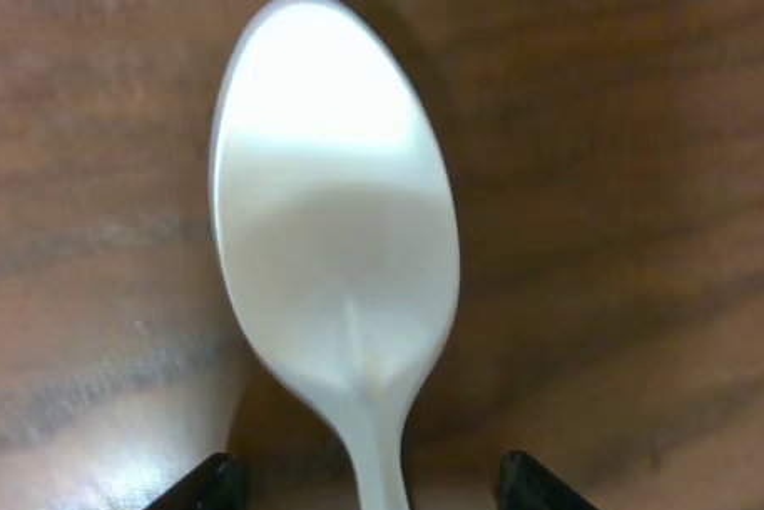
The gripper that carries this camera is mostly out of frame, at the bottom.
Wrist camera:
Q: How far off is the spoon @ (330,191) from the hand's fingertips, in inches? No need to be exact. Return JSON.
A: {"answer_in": 2}
